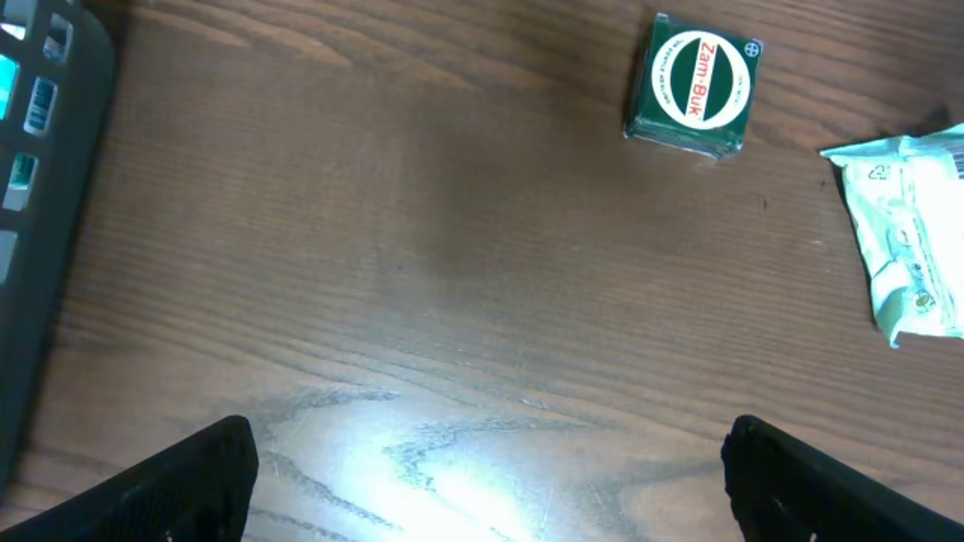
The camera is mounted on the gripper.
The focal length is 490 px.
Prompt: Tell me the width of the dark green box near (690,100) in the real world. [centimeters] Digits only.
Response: 6.3

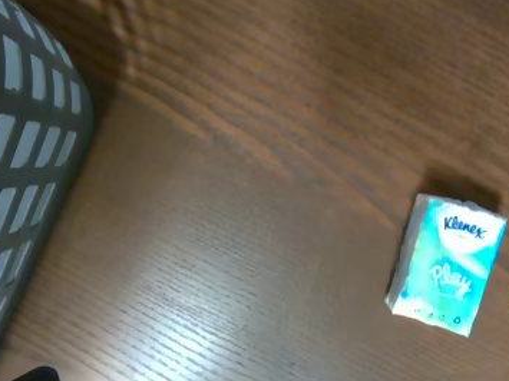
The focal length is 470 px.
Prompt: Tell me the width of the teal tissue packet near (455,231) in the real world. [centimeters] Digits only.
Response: 5.2

